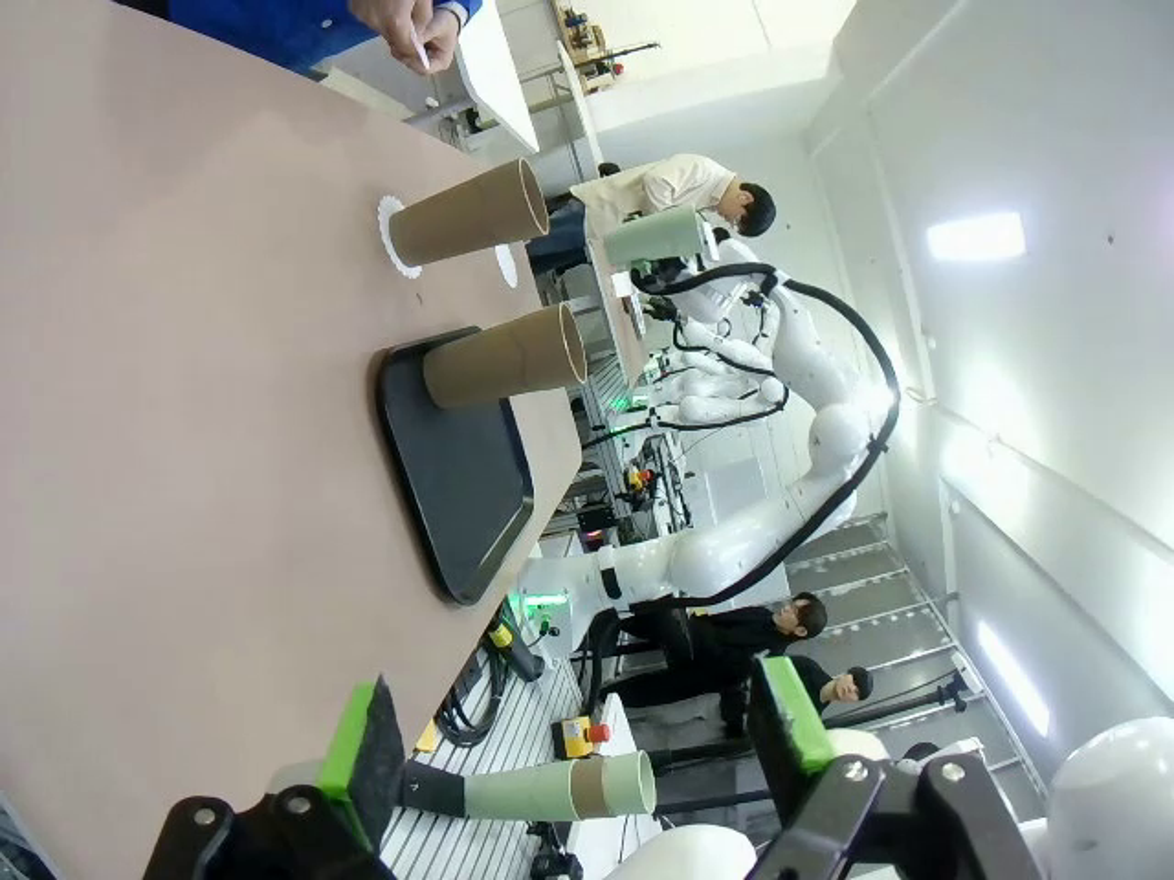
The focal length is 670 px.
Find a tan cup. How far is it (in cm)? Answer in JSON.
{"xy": [496, 209], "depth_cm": 63.2}
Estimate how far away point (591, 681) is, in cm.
144.3
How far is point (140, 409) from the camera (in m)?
0.307
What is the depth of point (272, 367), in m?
0.435
